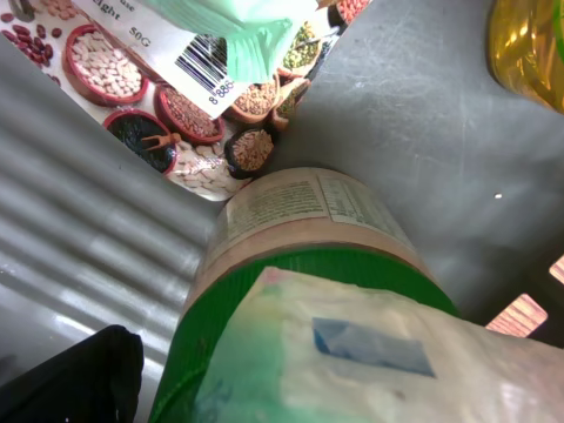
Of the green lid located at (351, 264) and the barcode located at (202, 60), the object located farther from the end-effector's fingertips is the barcode.
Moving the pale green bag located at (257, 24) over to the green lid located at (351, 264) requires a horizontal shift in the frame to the right.
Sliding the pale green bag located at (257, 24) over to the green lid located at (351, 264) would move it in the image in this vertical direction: down.
